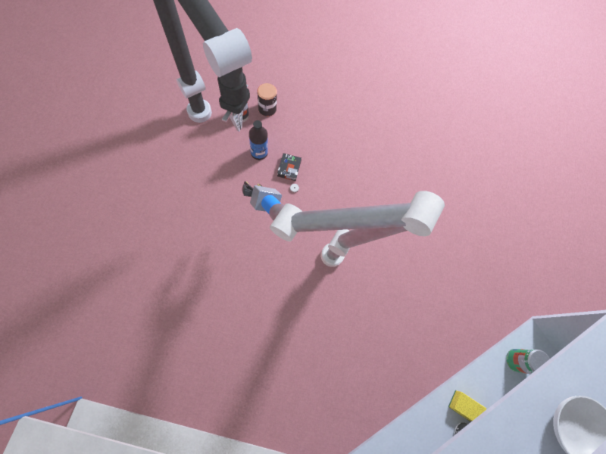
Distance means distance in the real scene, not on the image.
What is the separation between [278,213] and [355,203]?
54.9 cm

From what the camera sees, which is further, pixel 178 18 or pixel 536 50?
pixel 536 50

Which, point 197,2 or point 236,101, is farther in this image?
point 236,101

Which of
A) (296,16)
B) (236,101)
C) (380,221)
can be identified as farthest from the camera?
(296,16)

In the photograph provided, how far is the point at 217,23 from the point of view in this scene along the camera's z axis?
677 millimetres

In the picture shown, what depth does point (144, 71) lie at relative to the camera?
1379mm

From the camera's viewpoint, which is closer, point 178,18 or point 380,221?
point 380,221

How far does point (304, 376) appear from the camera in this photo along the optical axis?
1.073 metres

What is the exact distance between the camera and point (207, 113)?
1.305 meters

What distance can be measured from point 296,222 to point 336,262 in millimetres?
450

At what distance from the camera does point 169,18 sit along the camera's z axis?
3.043 feet

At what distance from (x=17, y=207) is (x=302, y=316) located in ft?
3.423

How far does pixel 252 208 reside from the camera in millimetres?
1235

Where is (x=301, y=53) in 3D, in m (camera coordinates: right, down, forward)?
(-0.005, -0.761, 1.483)

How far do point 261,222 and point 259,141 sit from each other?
0.287 metres

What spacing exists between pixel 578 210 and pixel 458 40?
924 mm

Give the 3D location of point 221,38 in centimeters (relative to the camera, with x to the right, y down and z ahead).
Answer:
(-15.9, -36.8, 66.3)

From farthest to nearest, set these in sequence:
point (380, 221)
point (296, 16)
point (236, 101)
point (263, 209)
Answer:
point (296, 16) > point (263, 209) > point (236, 101) > point (380, 221)

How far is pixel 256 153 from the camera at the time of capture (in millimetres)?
1252

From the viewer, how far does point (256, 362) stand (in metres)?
1.073

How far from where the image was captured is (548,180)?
1390 millimetres

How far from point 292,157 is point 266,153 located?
101 millimetres

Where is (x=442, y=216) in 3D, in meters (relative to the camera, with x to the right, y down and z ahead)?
(0.534, -0.039, 1.294)
